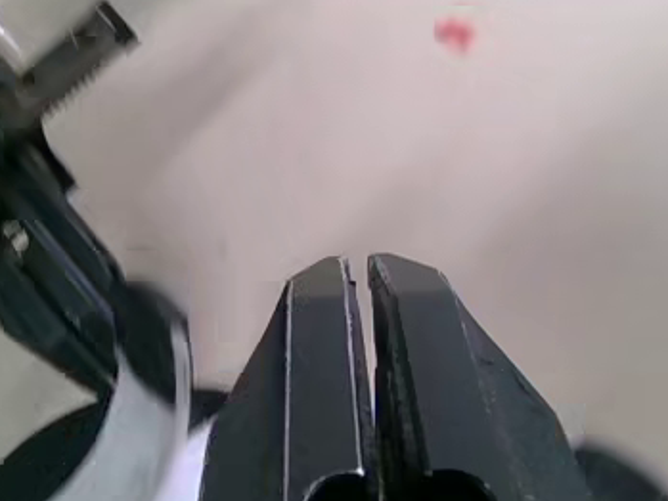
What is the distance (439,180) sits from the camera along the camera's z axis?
0.204m

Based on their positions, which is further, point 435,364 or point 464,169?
point 464,169

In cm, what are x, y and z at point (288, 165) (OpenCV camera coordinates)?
(-1.4, -2.6, 22.6)

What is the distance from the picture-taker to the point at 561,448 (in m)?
0.069

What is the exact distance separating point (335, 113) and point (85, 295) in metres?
0.094

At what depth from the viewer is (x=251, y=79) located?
0.250 m

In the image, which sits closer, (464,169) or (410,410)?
(410,410)

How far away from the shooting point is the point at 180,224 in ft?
0.752

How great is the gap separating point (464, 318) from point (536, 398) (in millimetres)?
13

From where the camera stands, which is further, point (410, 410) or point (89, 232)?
point (89, 232)

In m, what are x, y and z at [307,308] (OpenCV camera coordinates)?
(-0.003, 0.006, 0.083)

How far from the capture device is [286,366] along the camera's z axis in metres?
0.074

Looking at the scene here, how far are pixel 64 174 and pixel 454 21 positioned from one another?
5.10 inches

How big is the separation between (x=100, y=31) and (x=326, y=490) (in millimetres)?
158

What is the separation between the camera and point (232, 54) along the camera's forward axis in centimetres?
25.8

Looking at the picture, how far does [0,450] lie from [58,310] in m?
0.058

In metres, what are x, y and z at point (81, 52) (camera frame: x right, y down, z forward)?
(-0.065, -0.051, 0.187)

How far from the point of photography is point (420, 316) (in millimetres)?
81

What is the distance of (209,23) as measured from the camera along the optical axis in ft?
0.885

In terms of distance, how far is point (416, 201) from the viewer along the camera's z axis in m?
0.203
